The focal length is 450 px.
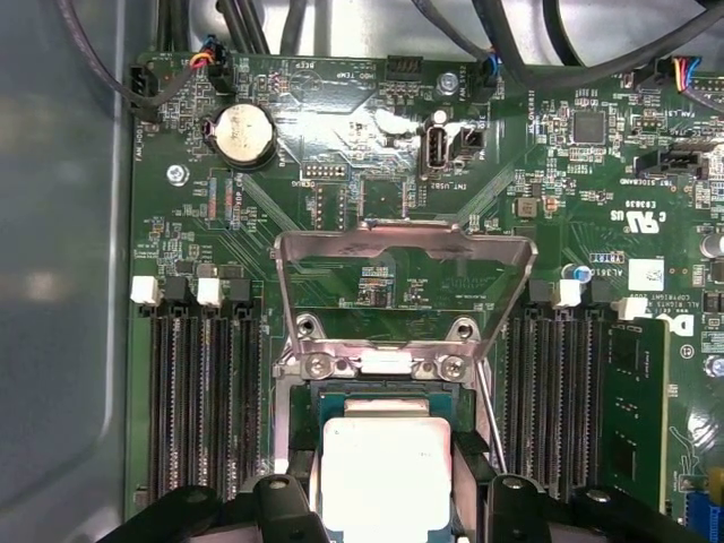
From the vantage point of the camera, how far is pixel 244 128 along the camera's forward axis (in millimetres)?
153

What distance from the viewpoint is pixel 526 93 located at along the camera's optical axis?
0.162 meters

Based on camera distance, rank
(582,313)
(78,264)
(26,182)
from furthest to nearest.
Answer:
(582,313)
(78,264)
(26,182)

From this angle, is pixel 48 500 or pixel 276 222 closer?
pixel 48 500

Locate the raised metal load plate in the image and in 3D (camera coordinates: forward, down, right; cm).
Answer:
(402, 283), at (16.0, 0.2, 1.4)

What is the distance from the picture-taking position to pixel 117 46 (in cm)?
14.9

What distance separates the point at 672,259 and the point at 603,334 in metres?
0.040

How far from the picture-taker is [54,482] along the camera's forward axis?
0.407 feet

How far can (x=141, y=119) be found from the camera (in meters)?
0.154

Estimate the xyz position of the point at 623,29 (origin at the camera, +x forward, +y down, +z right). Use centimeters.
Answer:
(17.6, -9.8, 10.4)

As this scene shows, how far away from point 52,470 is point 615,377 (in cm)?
17.5

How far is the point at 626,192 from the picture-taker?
16.2 centimetres

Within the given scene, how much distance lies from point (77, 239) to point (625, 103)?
0.628 ft

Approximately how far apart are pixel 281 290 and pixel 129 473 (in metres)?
0.084

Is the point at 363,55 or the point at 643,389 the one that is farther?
the point at 363,55

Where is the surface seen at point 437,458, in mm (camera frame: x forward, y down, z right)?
(142, 58, 24)

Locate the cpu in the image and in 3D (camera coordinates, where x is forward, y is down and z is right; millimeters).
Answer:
[385, 471], at (140, 61, 7)

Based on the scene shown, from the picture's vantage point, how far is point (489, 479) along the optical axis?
112mm

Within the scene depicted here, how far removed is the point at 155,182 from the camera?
6.21 inches
